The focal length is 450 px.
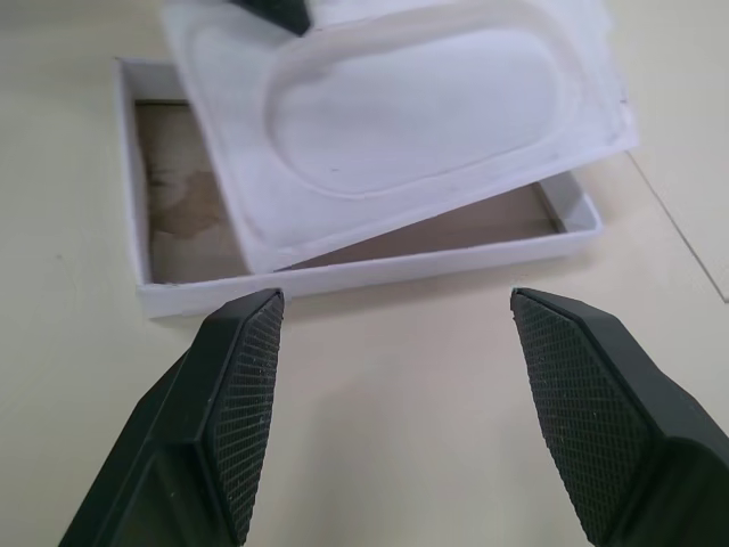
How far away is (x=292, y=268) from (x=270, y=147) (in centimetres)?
4.2

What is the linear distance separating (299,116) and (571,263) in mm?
143

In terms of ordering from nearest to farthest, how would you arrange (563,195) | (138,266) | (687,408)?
(687,408)
(138,266)
(563,195)

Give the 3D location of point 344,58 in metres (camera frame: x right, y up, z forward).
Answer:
(-0.005, 0.076, 0.159)

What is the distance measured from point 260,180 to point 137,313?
0.200 ft

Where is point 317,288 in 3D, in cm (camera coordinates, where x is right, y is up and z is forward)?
(-1.4, -0.6, 15.8)

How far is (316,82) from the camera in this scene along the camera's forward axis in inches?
6.22

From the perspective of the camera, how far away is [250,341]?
7.5 centimetres

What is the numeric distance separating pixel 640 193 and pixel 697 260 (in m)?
0.047

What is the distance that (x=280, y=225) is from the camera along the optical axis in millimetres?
150

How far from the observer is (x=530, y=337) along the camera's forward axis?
0.094m

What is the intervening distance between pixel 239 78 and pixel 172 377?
0.116 metres

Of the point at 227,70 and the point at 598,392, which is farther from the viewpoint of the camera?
the point at 227,70

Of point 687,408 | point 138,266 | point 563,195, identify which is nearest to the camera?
point 687,408

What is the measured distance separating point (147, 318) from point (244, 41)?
0.098 metres

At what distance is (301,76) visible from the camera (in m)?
0.155

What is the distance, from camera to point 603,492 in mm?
66

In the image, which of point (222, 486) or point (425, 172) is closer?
point (222, 486)

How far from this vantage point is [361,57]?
16.2cm

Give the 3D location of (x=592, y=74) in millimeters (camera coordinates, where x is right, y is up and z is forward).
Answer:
(99, 84, 189)

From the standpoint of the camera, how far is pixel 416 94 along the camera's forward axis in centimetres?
16.8

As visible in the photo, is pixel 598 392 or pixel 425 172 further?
pixel 425 172

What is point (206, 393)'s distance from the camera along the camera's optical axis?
6.2cm
